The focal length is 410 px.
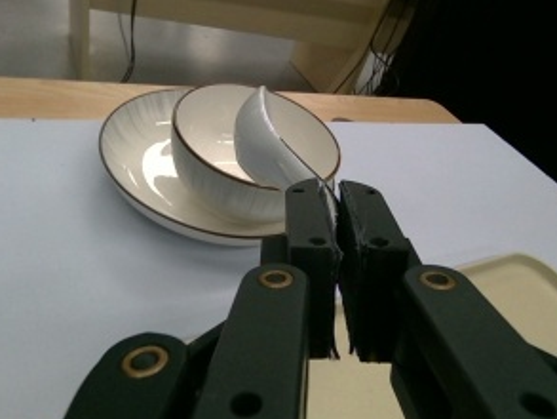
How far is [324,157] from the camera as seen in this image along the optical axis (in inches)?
11.60

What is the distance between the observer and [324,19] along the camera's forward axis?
1642mm

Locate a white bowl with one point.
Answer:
[213,162]

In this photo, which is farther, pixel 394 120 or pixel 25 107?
pixel 394 120

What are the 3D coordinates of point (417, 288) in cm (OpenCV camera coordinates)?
(2.4, 1.4, 7.1)

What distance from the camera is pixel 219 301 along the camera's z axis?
0.258 m

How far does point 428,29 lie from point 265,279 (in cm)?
157.5

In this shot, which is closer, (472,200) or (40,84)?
(40,84)

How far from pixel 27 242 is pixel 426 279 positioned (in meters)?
0.249

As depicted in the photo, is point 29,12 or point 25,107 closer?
point 25,107

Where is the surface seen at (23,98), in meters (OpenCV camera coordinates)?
(-0.233, -0.102, 0.382)

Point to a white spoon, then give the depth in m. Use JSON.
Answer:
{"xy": [278, 151], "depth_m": 0.161}

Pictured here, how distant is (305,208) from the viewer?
98 mm

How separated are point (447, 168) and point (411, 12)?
128.3cm

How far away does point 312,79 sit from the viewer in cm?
218.2

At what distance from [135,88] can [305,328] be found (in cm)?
44.5

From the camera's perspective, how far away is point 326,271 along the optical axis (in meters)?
0.082

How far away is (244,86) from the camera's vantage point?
0.313 m

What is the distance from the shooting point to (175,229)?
0.264m

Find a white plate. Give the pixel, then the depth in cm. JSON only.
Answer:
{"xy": [135, 166], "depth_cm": 30.8}
